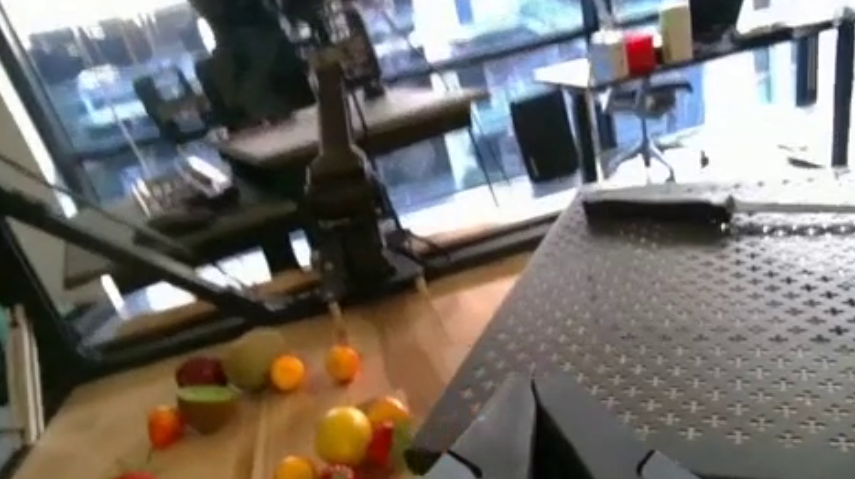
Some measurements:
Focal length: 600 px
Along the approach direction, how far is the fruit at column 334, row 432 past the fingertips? It's 0.277 m.
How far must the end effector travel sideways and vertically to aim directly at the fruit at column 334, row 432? Shift 0.122 m to the left and 0.189 m down.
